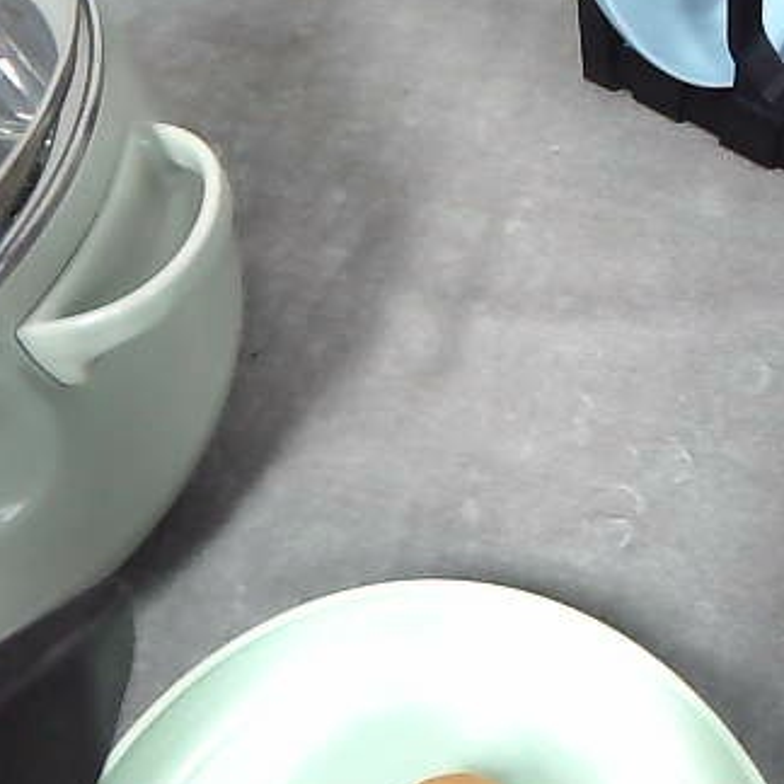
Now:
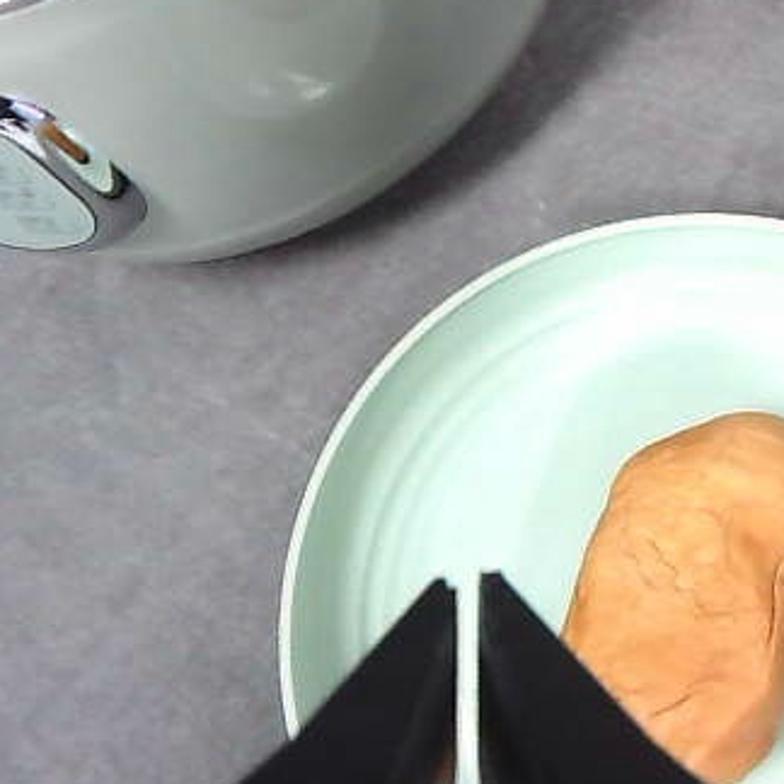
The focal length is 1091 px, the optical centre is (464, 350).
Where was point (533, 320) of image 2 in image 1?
[241, 709]
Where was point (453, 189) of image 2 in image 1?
[155, 585]
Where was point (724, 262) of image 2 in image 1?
[409, 624]
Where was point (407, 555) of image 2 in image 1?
out of view
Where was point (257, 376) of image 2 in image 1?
out of view
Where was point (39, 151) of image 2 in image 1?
out of view
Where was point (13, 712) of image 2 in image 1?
out of view
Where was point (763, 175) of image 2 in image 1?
[436, 532]
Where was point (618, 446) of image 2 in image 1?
out of view
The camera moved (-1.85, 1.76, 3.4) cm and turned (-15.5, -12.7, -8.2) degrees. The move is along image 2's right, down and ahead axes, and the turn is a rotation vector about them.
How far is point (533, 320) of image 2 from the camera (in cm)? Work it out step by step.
Match in image 1: (241, 709)
Lens distortion: small
Corrected for the turn = (241, 709) rotated by (15.5, 12.7, 8.2) degrees = (466, 381)
Parallax in x = 466 - 533 = -67 px
Pixels from centre = 466 - 464 = 2 px
Depth = (focal length · move right - pixels from centre · move ahead) / parallax = (1091 · (-1.85) - 2 · 3.4) / (-67) = (-2018.35 - 6.8) / (-67) = -2025.15 / (-67) = 30.2 cm
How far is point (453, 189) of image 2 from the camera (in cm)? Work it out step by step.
Match in image 1: (155, 585)
Lens distortion: small
Corrected for the turn = (155, 585) rotated by (15.5, 12.7, 8.2) degrees = (400, 256)
Parallax in y = 256 - 189 = 67 px
Pixels from centre = 256 - 350 = -94 px
Depth = (focal length · move down - pixels from centre · move ahead) / parallax = (1091 · 1.76 - (-94) · 3.4) / 67 = (1920.16 - (-319.6)) / 67 = 2239.76 / 67 = 33.4 cm
